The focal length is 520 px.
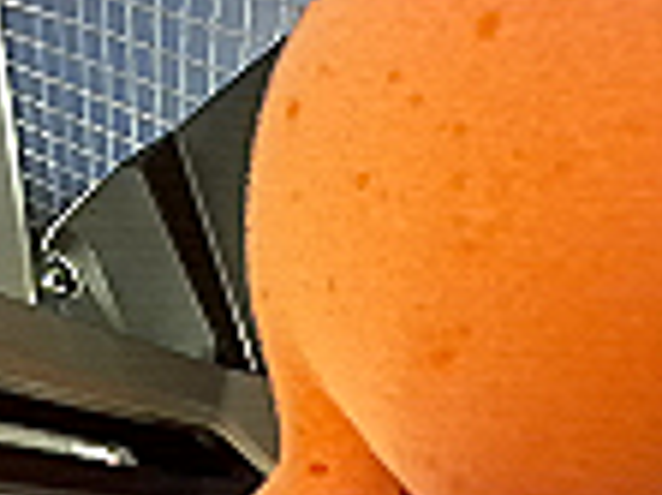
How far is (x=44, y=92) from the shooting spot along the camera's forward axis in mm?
925

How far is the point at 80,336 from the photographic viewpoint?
248 mm

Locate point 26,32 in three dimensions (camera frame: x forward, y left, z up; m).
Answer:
(0.893, 0.493, 0.349)

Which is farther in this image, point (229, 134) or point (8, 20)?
point (8, 20)

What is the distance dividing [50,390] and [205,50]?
0.589 metres

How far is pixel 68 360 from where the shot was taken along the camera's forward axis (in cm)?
23.5

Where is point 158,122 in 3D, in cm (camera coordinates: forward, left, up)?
(81.4, 26.0, 18.9)

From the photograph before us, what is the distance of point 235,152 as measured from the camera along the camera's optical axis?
18.14 inches

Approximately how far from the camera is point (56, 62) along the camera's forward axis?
2.899 ft

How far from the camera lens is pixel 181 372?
27.2 cm

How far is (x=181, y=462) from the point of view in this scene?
0.947 feet

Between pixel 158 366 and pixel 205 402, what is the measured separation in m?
0.030

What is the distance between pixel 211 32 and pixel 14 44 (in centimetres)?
43.5

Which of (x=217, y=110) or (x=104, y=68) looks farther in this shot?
(x=104, y=68)

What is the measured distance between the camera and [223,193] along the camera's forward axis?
0.476 m

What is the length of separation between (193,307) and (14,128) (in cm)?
75.4

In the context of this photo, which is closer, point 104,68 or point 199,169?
point 199,169
